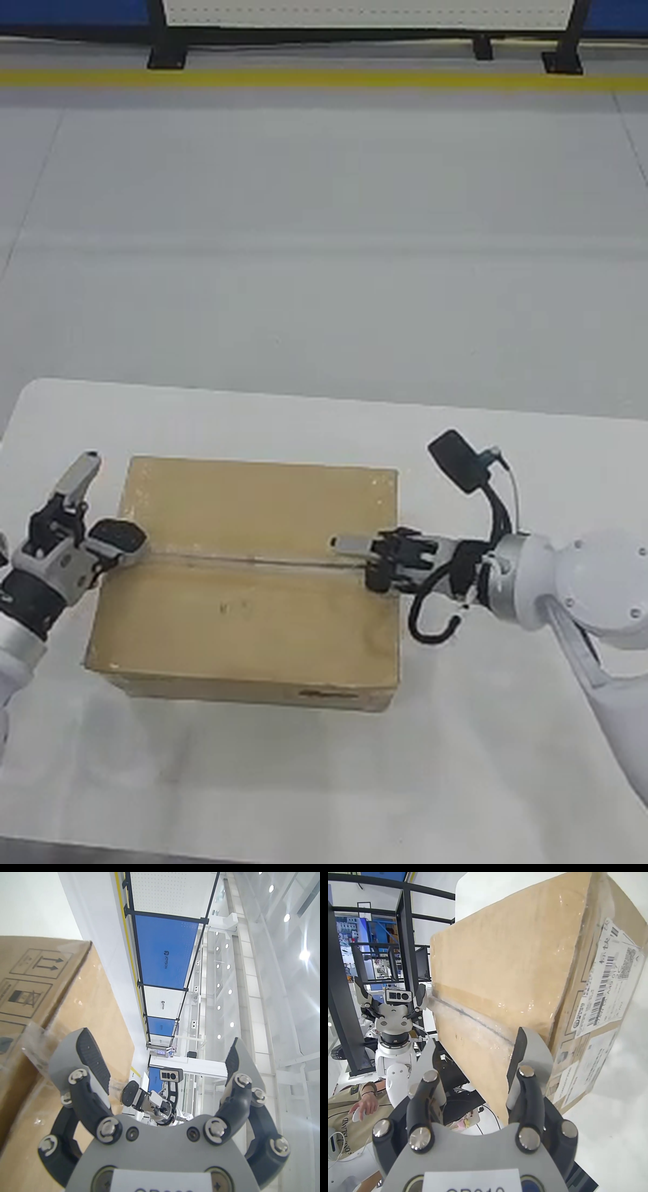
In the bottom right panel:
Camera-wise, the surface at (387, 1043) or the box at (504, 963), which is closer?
the box at (504, 963)
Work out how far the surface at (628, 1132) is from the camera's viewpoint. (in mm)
about 210 mm
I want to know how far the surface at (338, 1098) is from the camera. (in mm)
about 864 mm
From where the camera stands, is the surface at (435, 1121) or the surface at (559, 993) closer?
the surface at (435, 1121)
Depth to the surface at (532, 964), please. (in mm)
about 110 mm
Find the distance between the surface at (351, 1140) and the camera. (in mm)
about 755 mm
